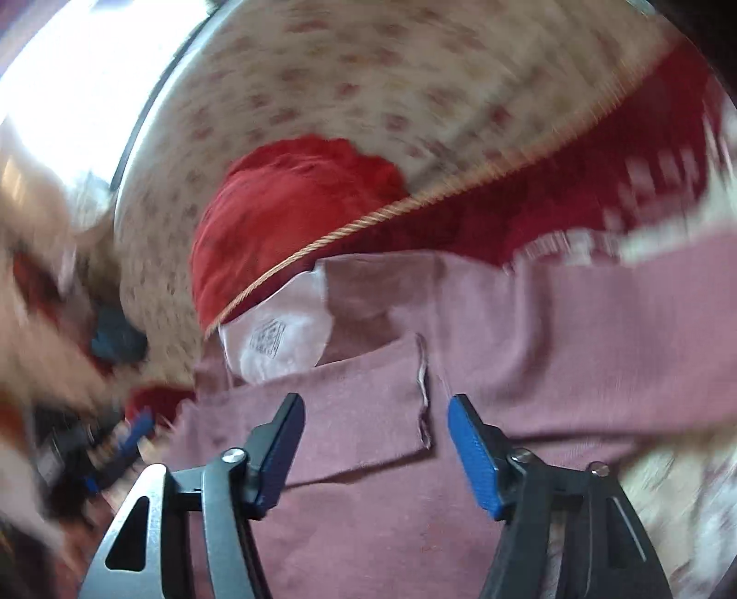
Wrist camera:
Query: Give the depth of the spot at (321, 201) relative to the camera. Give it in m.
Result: 0.258 metres.
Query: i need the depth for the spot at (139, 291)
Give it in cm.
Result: 63.7 centimetres.
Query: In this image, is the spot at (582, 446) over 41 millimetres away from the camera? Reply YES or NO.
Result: YES.
